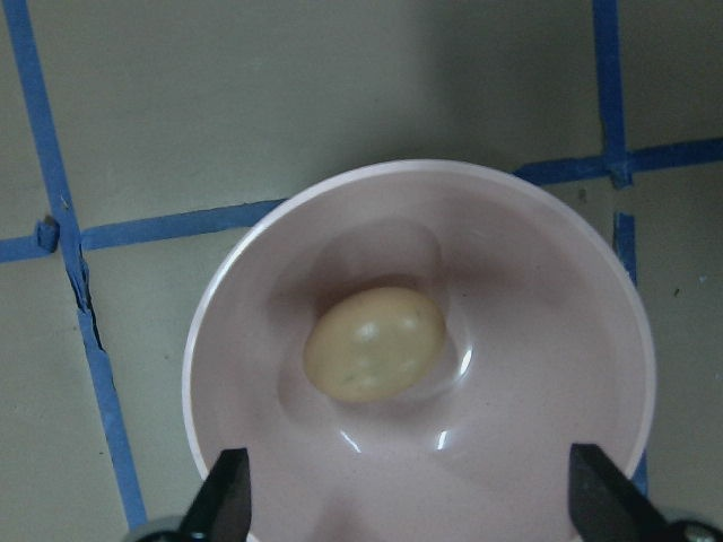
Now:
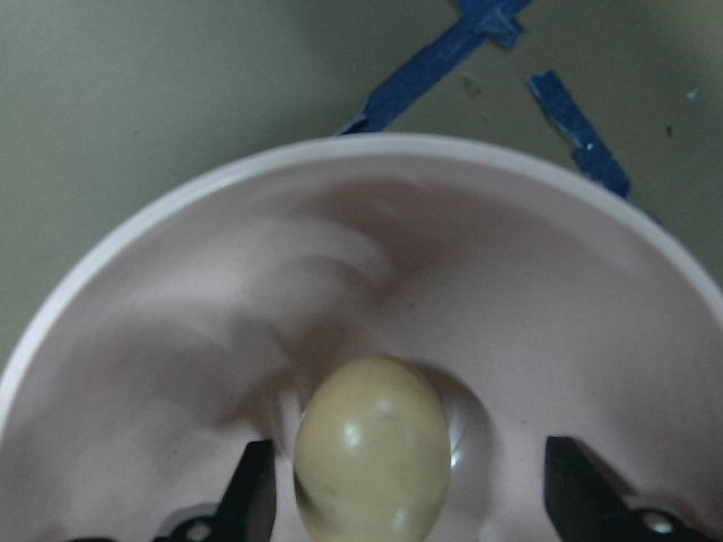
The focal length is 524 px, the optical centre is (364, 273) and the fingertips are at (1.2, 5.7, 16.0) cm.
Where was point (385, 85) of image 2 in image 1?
[535, 165]
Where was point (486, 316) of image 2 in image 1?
[505, 326]
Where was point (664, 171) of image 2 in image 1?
[660, 314]
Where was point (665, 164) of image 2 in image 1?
[663, 310]
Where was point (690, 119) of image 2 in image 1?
[694, 292]
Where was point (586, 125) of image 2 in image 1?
[633, 260]
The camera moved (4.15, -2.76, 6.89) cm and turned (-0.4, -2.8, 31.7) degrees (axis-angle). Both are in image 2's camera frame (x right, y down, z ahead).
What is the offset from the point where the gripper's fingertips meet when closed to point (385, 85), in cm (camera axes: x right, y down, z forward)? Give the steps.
Same point in image 1: (535, 165)
Lens distortion: small
With the camera's turn undone = (535, 165) rotated by (0.4, 2.8, -31.7) degrees = (478, 78)
Shift in x = 478 - 385 = 93 px
Pixels from centre = 478 - 364 = 114 px
Depth = (focal length · move right - pixels from centre · move ahead) / shift = (524 · 4.15 - 114 · 6.89) / 93 = (2174.6 - 785.46) / 93 = 1389.14 / 93 = 14.9 cm
Right of the camera = (x - centre x) · depth / focal length = (385 - 364) · 14.9 / 524 = 0.6 cm
Down from the camera = (y - centre y) · depth / focal length = (85 - 273) · 14.9 / 524 = -5.3 cm
From the fingertips = (right, down, depth) - fingertips = (0.6, -5.3, 14.9) - (1.2, 5.7, 16.0) = (-0.6, -11.0, -1.1) cm
Between the fingers? no
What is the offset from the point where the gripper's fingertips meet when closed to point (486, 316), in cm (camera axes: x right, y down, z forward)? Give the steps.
Same point in image 1: (505, 326)
Lens distortion: small
With the camera's turn undone = (505, 326) rotated by (0.4, 2.8, -31.7) degrees = (538, 233)
Shift in y = 233 - 316 = -83 px
Pixels from centre = 233 - 273 = -40 px
Depth = (focal length · move down - pixels from centre · move ahead) / shift = (524 · (-2.76) - (-40) · 6.89) / (-83) = (-1446.24 - (-275.6)) / (-83) = -1170.64 / (-83) = 14.1 cm
Right of the camera = (x - centre x) · depth / focal length = (486 - 364) · 14.1 / 524 = 3.3 cm
Down from the camera = (y - centre y) · depth / focal length = (316 - 273) · 14.1 / 524 = 1.2 cm
From the fingertips = (right, down, depth) - fingertips = (3.3, 1.2, 14.1) - (1.2, 5.7, 16.0) = (2.1, -4.5, -1.9) cm
Between the fingers? no
